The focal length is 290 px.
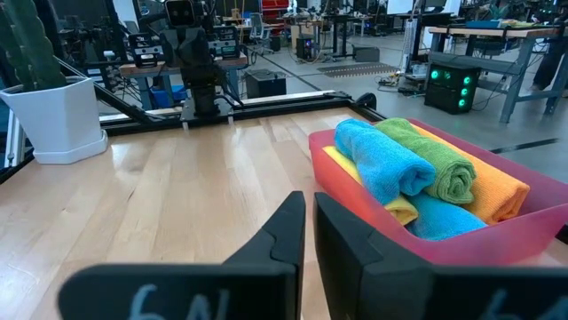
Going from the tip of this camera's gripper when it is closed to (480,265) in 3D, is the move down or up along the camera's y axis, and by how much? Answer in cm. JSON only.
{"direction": "down", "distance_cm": 7.9}

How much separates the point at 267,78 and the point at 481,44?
2816mm

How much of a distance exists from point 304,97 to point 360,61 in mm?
5208

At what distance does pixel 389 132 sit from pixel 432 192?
0.371 ft

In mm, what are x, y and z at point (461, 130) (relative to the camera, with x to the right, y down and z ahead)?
(1783, -301, 2866)

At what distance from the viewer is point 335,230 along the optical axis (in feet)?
0.25

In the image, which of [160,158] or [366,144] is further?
[160,158]

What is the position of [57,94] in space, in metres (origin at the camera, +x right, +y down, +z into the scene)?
(-0.386, -0.112, 0.486)

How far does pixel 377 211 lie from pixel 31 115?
1.904 feet

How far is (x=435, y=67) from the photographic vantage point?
3401mm

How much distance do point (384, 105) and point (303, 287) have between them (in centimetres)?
374.5

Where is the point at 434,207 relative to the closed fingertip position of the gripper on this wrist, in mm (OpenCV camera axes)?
(148, 31, 192)

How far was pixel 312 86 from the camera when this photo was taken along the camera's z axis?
405.2 centimetres

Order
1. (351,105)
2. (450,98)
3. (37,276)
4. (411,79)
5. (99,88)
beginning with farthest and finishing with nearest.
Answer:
(411,79)
(450,98)
(351,105)
(99,88)
(37,276)

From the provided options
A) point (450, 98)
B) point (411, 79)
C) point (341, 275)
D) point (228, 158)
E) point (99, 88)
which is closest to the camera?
point (341, 275)

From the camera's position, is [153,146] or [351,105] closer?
[153,146]

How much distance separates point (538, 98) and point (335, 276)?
4.15 metres

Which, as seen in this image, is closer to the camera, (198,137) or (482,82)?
(198,137)

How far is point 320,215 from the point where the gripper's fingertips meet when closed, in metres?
0.02

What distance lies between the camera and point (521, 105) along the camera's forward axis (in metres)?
3.45

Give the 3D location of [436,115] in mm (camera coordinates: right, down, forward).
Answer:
(1759, -519, 3293)

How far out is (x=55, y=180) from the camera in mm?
492

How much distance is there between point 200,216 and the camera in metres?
0.38

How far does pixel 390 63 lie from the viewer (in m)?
5.23

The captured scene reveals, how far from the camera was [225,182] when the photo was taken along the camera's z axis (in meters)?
0.46

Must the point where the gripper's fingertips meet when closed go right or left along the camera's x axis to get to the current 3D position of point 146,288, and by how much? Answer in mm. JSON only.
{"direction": "left", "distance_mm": 27}

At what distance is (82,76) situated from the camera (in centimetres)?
57.0
